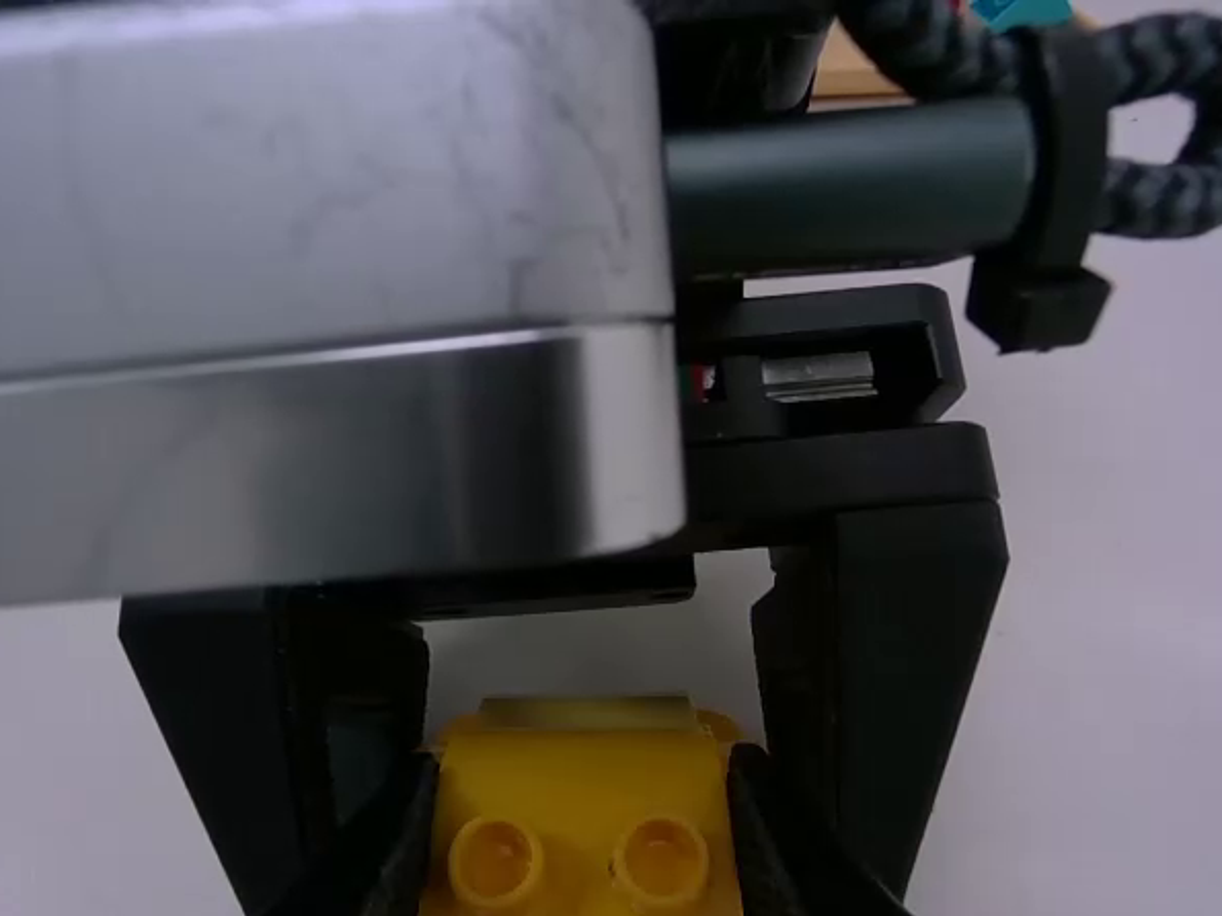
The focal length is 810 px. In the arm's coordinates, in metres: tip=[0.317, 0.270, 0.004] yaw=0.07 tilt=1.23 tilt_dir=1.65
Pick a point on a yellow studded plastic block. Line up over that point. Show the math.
Yellow studded plastic block: at (582, 871)
Going straight down, the gripper lands at: (587, 797)
Error right in the picture: about -0.001 m
Error up in the picture: about -0.010 m
Picture right, in the arm's axes = (cos(yaw), sin(yaw)) = (cos(0.07), sin(0.07)) = (0.998, 0.070)
Picture up, in the arm's axes = (-sin(yaw), cos(yaw)) = (-0.070, 0.998)
Move = error right * picture right + error up * picture up = -0.001 * (0.998, 0.070) + (-0.010) * (-0.070, 0.998) = (0.000, -0.010) m
Goal = tip + move = (0.317, 0.270) + (0.000, -0.010) = (0.317, 0.260) m
Length of the move = sqrt(0.000^2 + (-0.010)^2) = 0.010 m
Lined up already (within 0.02 m)? 0.010 < 0.02, so yes
